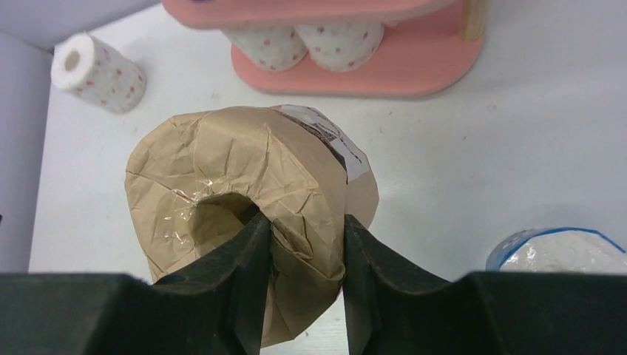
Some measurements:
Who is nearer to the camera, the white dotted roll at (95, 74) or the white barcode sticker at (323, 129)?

the white barcode sticker

